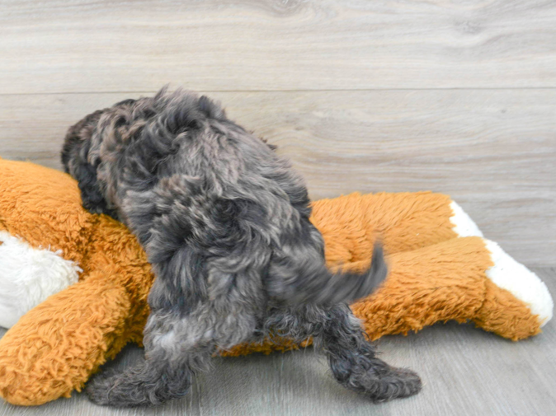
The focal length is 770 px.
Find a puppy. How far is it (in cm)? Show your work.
Position in the image: (218, 248)
Edges: (101, 112), (374, 399)
Size in the image = √((374 − 101)² + (399 − 112)²) = 396 px
Real size ≈ 33.0 cm
Depth = focal length × real size / size in the image = 770 × 33.0 / 396 = 64.2 cm
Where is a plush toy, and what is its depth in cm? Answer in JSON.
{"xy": [109, 273], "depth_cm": 73.4}
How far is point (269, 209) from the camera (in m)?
0.619
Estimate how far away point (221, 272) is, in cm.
61.3
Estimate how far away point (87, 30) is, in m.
0.808
